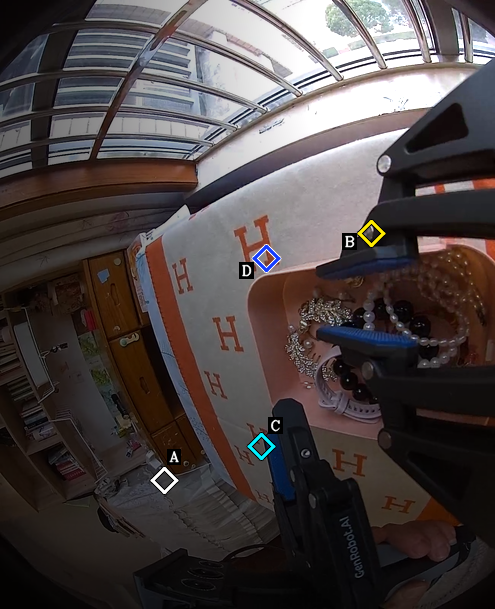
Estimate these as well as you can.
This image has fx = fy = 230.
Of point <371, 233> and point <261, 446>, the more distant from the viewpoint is point <261, 446>.
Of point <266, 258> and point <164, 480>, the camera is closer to point <266, 258>.
